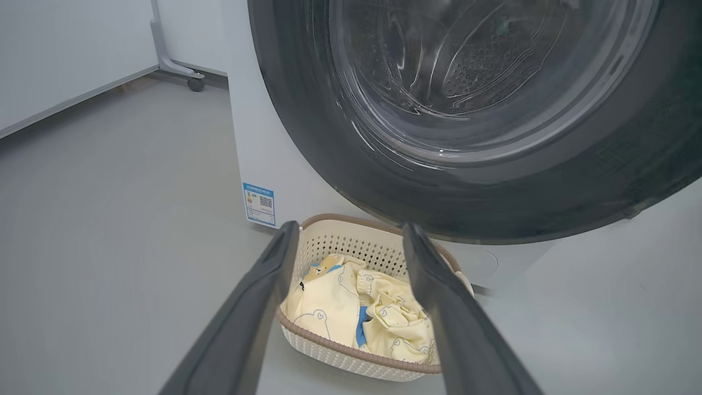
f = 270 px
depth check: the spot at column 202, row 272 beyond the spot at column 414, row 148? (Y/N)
Y.
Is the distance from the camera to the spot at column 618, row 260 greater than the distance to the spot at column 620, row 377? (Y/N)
Y.
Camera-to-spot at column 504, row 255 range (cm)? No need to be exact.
51 centimeters.
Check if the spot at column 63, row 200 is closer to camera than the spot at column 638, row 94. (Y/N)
N.
